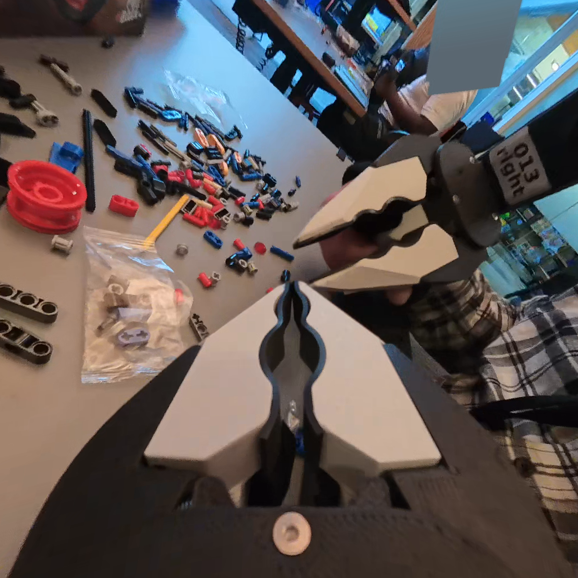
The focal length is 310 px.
depth reading for the point at x=119, y=60 ... 309 mm
distance from the point at x=119, y=60 to the point at x=328, y=347 ... 353 mm
depth reading for the point at x=529, y=183 ... 197 mm
